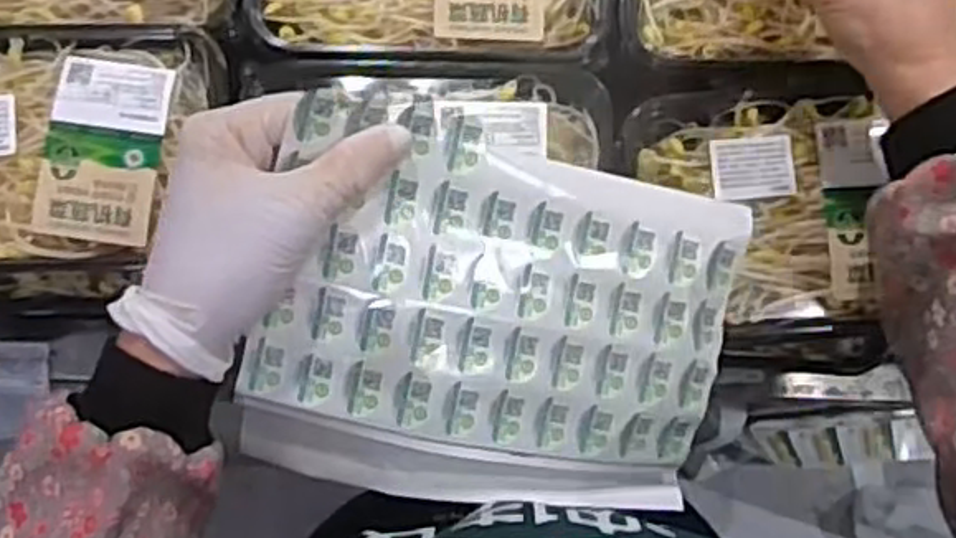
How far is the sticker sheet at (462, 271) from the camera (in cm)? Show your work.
Opposite edges: (278, 159), (739, 265)
True size ~ 20.3 cm
Size in the image = sqrt((739 - 278)**2 + (265 - 159)**2) = 473 px
Focal length ~ 1050 px
Distance from the camera = focal length * true size / size in the image = 1050 * 20.3 / 473 = 45.1 cm
